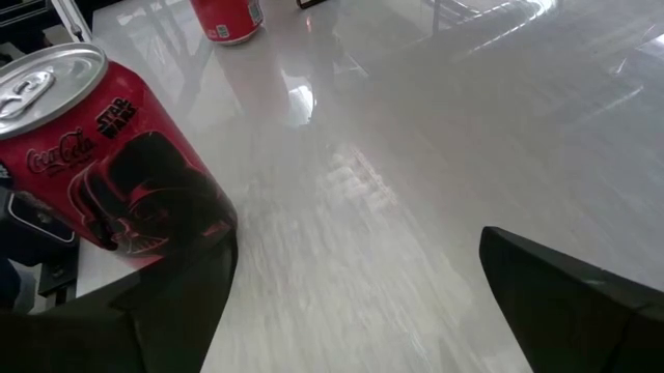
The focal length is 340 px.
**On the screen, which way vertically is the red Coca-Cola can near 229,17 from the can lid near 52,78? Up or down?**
up

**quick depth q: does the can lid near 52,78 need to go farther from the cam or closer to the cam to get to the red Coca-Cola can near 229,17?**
farther

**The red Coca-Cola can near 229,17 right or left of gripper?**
left

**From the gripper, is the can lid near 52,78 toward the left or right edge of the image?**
left

